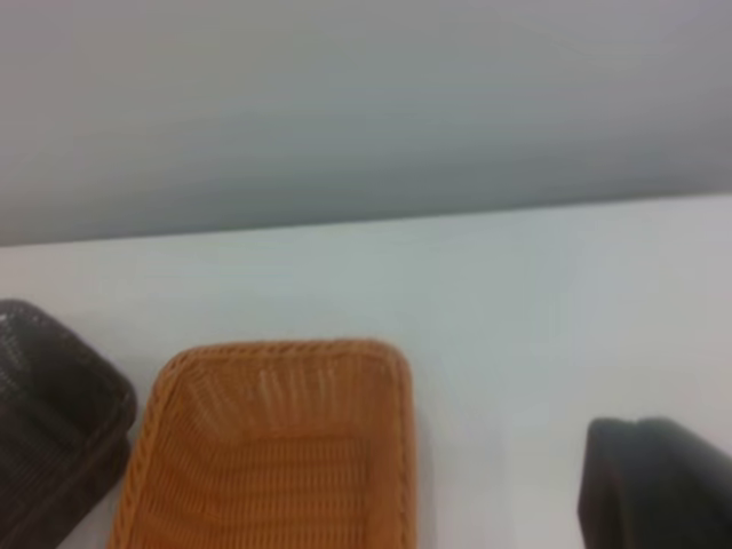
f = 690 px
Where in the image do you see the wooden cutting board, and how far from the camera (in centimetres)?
I can't find the wooden cutting board in this picture.
